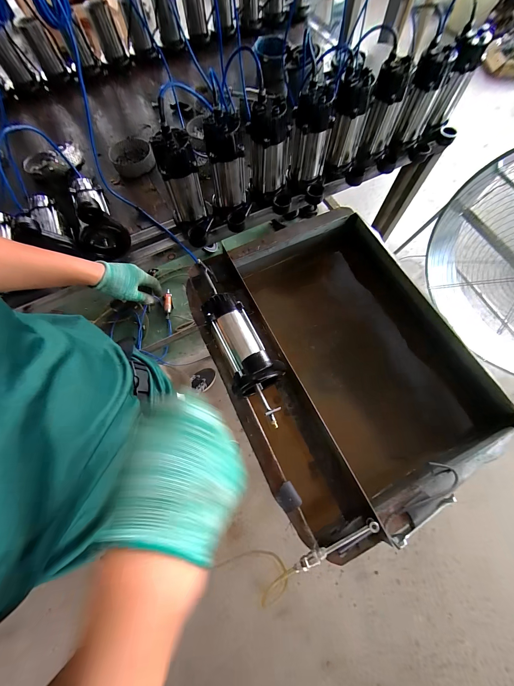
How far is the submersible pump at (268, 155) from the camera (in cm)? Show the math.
Edge pixels: (268, 95), (268, 203)
Physical span: about 30.1 cm
Apparent span = 203 - 95 = 108 px
Focal length: about 260 px
Depth = focal length * physical span / apparent span = 260 * 30.1 / 108 = 72.5 cm
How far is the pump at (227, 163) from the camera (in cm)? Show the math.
Edge pixels: (220, 109), (237, 232)
Physical span: about 32.8 cm
Apparent span = sqrt((237 - 220)^2 + (232 - 109)^2) = 124 px
Depth = focal length * physical span / apparent span = 260 * 32.8 / 124 = 68.8 cm
